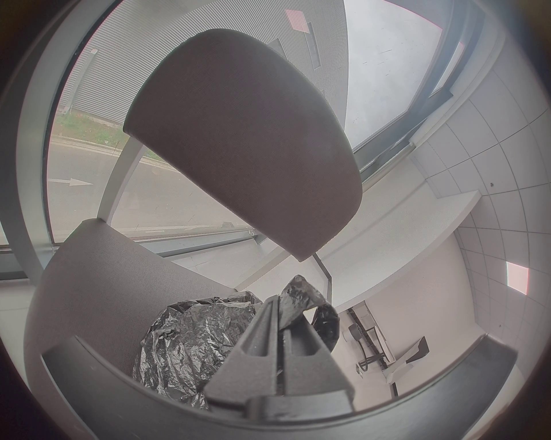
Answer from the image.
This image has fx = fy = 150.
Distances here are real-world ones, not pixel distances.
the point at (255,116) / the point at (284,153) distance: 5.9 centimetres
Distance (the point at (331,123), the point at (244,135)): 12.2 centimetres
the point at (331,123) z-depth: 17.8 centimetres
